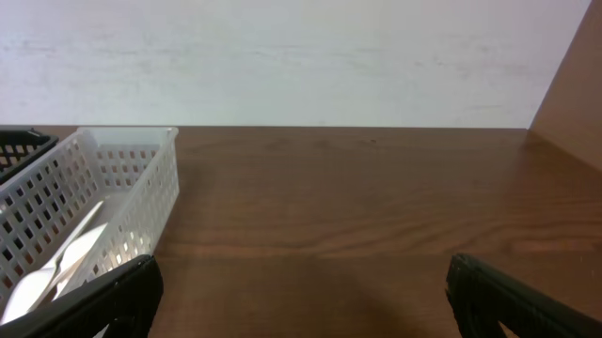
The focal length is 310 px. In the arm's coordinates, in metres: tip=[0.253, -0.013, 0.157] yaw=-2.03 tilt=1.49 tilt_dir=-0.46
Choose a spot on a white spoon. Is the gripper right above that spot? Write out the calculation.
White spoon: at (30, 287)
Spot straight below the gripper: below the image
Error right in the image: about -0.233 m
Error up in the image: about 0.112 m
Image right, in the arm's axes = (cos(yaw), sin(yaw)) = (cos(-2.03), sin(-2.03)) = (-0.443, -0.896)
Image up, in the arm's axes = (-sin(yaw), cos(yaw)) = (0.896, -0.443)
Move = error right * image right + error up * image up = -0.233 * (-0.443, -0.896) + 0.112 * (0.896, -0.443) = (0.204, 0.159) m
Target = tip + move = (0.253, -0.013) + (0.204, 0.159) = (0.457, 0.146) m
Length of the move = sqrt(0.204^2 + 0.159^2) = 0.259 m
Lined up (within 0.02 m)? 0.259 >= 0.02, so no
